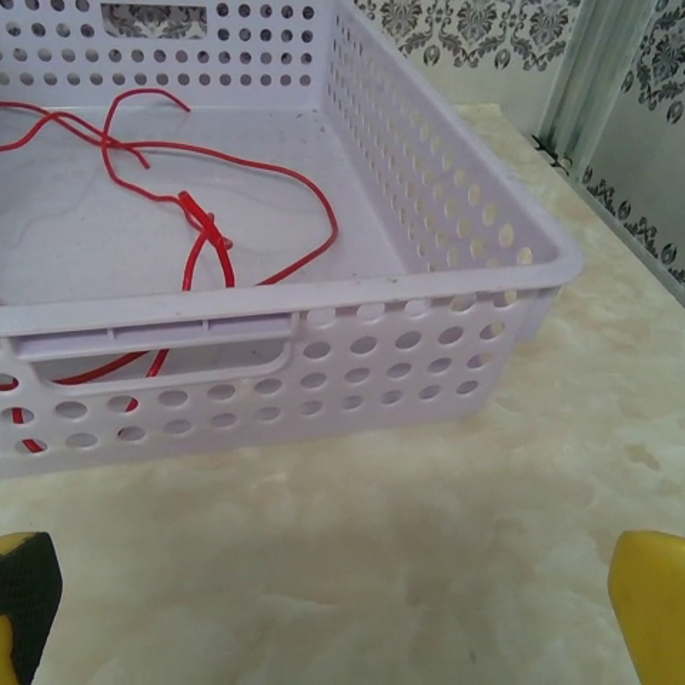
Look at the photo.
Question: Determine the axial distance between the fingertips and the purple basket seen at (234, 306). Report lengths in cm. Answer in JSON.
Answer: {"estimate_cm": 6.2}

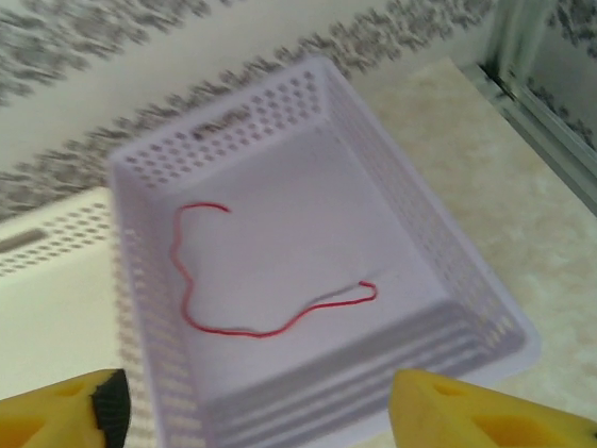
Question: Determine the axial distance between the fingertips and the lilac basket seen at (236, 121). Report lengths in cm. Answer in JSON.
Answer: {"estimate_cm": 39.2}

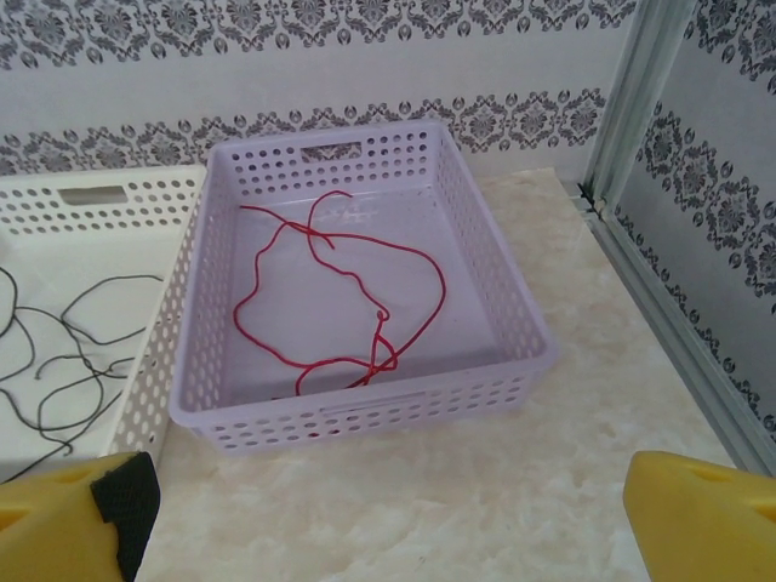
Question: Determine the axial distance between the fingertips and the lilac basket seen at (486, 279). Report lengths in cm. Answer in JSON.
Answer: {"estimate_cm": 32.0}

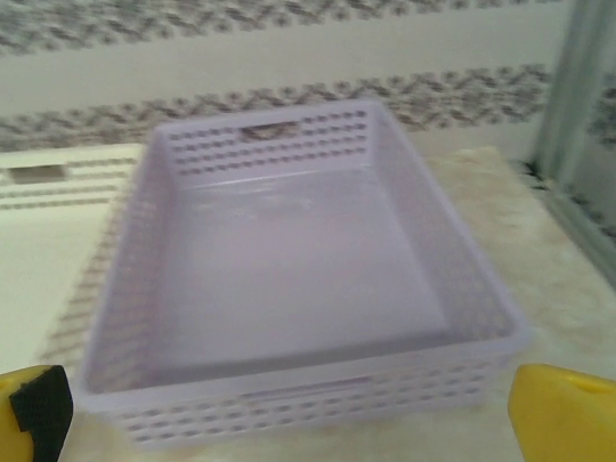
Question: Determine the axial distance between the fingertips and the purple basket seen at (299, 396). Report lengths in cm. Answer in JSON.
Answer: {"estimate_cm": 11.7}

